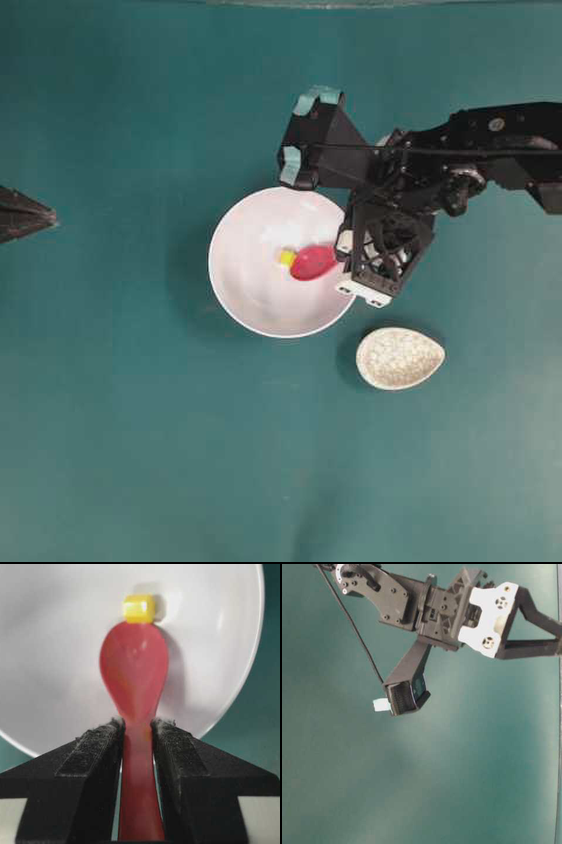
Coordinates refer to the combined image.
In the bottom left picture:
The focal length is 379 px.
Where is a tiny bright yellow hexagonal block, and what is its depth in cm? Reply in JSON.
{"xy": [139, 608], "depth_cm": 20.6}
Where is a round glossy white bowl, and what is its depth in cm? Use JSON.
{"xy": [29, 651], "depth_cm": 21.6}
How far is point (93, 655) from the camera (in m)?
0.229
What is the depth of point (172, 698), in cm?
19.3
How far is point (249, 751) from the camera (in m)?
0.236
